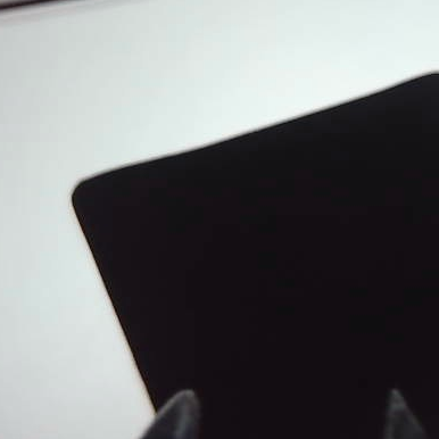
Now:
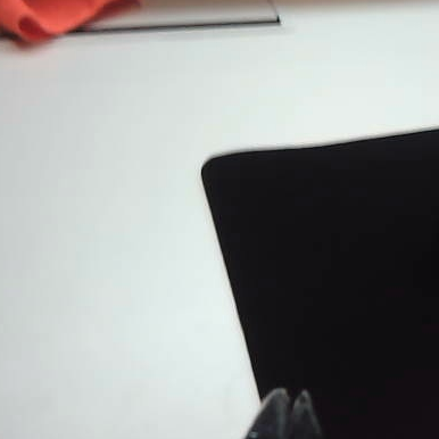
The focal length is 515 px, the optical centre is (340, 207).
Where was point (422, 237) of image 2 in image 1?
[315, 243]
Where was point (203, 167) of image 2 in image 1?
[73, 194]
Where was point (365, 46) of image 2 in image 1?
[240, 8]
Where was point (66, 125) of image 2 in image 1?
out of view
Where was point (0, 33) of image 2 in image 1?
out of view
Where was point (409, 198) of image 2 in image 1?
[300, 200]
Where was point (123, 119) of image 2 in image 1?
out of view
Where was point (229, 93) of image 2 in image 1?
[91, 92]
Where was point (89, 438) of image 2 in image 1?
out of view
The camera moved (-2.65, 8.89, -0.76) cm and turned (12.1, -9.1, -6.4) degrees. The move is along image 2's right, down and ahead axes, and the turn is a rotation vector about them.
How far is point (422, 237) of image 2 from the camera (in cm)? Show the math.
Same point in image 1: (315, 243)
Lens distortion: small
With the camera's turn undone = (315, 243) rotated by (-12.1, 9.1, 6.4) degrees = (387, 358)
Shift in y = 358 - 237 = 121 px
Pixels from centre = 358 - 207 = 151 px
Depth = (focal length × move down - pixels from centre × move ahead) / shift = (515 × 8.89 - 151 × (-0.76)) / 121 = (4578.35 - (-114.76)) / 121 = 4693.11 / 121 = 38.8 cm
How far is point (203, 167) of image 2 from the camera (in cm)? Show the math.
Same point in image 1: (73, 194)
Lens distortion: small
With the camera's turn undone = (73, 194) rotated by (-12.1, 9.1, 6.4) degrees = (164, 277)
Shift in y = 277 - 167 = 110 px
Pixels from centre = 277 - 207 = 70 px
Depth = (focal length × move down - pixels from centre × move ahead) / shift = (515 × 8.89 - 70 × (-0.76)) / 110 = (4578.35 - (-53.2)) / 110 = 4631.55 / 110 = 42.1 cm
